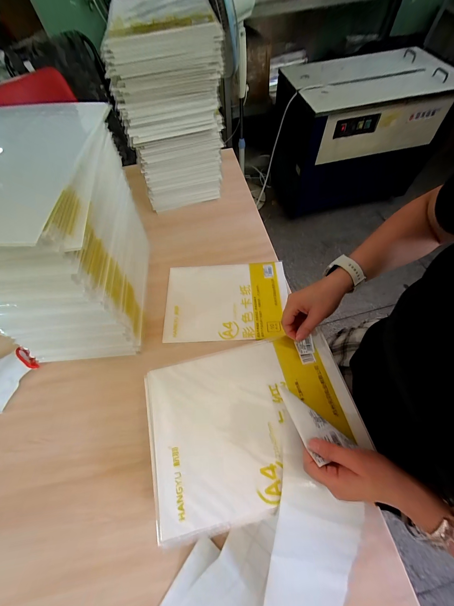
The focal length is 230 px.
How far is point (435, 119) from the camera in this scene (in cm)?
127.0

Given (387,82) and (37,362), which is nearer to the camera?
(37,362)

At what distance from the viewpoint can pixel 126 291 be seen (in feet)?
1.461

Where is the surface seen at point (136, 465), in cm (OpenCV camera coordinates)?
(-16.1, 29.0, 41.8)

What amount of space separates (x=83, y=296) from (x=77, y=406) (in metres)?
0.264

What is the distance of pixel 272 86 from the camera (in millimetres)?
1694

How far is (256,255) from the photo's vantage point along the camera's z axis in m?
0.631

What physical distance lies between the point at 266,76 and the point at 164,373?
2032 mm

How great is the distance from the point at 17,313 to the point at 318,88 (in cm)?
157.9

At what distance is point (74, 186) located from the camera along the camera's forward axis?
315mm

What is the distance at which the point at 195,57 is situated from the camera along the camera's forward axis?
0.463 metres

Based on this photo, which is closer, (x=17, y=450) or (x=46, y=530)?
(x=46, y=530)

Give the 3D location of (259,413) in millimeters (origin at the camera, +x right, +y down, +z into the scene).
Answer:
(50, 168, 356)

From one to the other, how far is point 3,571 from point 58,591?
0.325ft

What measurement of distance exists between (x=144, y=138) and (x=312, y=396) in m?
0.667

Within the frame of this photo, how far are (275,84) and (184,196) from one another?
5.434ft

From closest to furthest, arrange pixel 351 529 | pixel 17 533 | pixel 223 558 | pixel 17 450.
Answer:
1. pixel 351 529
2. pixel 223 558
3. pixel 17 533
4. pixel 17 450

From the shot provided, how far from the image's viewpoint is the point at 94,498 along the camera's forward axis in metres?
0.403

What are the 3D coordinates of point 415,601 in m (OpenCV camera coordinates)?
(0.261, 0.413, 0.324)

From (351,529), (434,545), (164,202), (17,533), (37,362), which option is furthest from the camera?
(164,202)

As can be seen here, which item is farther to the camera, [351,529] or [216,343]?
[216,343]

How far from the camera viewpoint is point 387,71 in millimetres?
1227

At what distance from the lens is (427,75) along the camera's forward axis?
1.185 m
